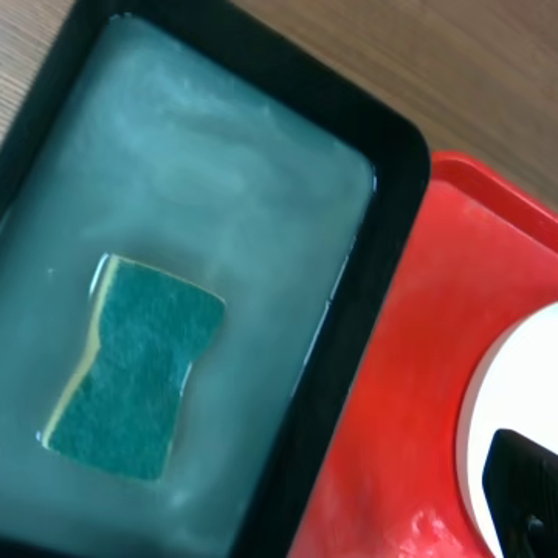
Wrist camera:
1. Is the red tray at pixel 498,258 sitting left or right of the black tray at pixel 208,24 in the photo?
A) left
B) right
B
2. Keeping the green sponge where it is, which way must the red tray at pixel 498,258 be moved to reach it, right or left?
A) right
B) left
B
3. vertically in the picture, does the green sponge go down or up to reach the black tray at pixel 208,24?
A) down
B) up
B
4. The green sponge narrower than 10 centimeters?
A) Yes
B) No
A
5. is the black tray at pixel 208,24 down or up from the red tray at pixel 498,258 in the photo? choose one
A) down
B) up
B
